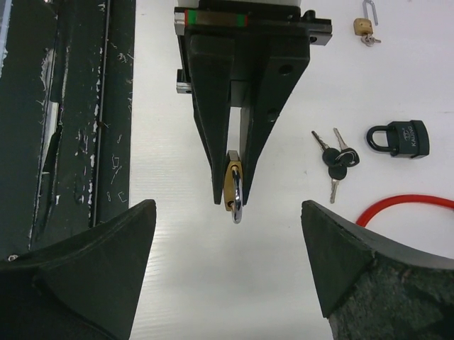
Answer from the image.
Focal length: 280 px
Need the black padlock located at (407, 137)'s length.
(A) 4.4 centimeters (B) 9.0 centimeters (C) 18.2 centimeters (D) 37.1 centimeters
(B)
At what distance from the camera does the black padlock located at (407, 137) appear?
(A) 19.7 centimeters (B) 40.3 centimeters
(B)
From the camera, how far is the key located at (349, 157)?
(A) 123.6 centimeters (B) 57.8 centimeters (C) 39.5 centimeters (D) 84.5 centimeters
(C)
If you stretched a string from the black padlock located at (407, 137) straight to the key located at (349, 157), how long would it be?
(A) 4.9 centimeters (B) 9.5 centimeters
(B)
